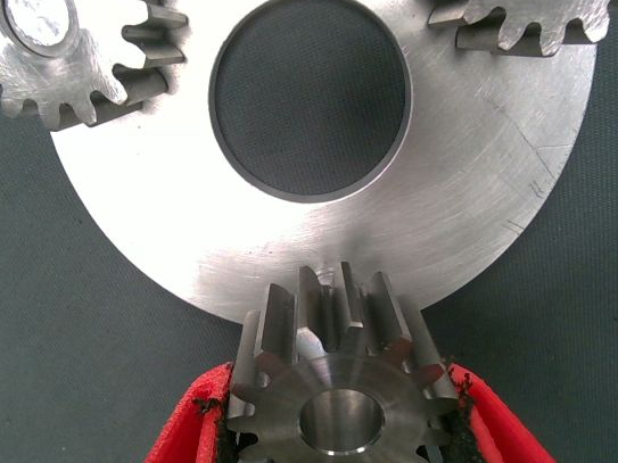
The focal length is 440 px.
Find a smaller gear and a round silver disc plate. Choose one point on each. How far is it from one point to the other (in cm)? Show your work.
Smaller gear: at (340, 399), depth ≈ 8.3 cm
Round silver disc plate: at (477, 158), depth ≈ 11.1 cm
Gap across the image ≈ 6.5 cm
Depth gap = 11.1 - 8.3 = 2.8 cm
Total distance = √(gap across the image² + depth gap²) = √(6.5² + 2.8²) = 7.1 cm
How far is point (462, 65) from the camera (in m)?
0.102
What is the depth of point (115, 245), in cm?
12.5
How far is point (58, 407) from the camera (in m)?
0.163
